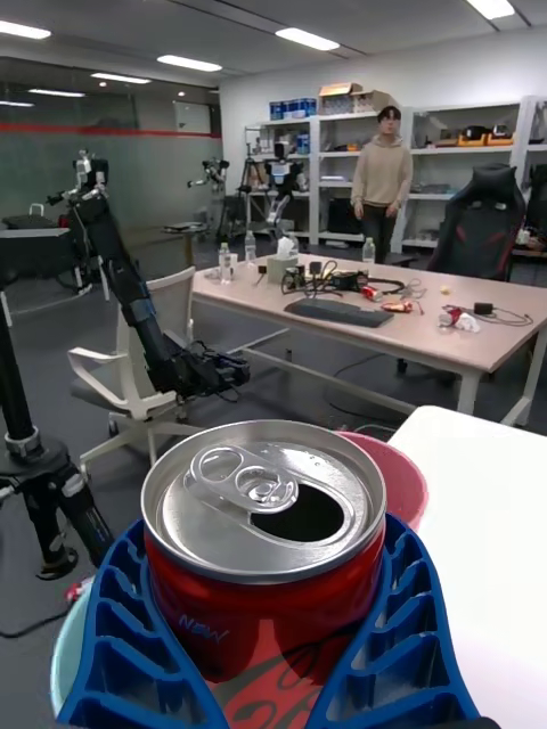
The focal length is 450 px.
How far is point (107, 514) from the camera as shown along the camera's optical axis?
1875 millimetres

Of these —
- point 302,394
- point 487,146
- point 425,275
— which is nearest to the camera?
point 425,275

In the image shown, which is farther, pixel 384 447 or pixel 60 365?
pixel 60 365

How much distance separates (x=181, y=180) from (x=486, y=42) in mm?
4790

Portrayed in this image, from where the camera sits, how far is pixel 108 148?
6.77 m

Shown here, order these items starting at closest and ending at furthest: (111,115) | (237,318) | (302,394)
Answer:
(302,394)
(237,318)
(111,115)

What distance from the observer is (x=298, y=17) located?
15.850 ft

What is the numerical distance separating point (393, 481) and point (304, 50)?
723.1 centimetres

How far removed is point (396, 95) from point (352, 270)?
530.3cm

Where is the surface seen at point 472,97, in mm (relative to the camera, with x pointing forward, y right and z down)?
(5800, 2638, -3541)

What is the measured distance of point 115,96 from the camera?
21.965ft

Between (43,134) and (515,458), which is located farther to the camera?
(43,134)

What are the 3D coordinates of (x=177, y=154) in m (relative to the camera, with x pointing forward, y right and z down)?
(7.496, -1.588, -3.592)

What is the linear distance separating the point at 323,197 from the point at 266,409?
5666 mm

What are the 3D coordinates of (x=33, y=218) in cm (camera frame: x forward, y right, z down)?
(415.4, -222.9, -139.7)

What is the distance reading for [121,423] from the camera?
2.35 metres

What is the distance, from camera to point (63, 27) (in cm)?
498.7

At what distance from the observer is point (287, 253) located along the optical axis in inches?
92.12

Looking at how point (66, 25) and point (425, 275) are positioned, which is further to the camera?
point (66, 25)

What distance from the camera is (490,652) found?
48.2cm

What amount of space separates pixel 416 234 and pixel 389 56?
246.7cm

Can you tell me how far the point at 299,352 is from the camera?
3.43 m

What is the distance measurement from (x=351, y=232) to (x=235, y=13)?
3461mm
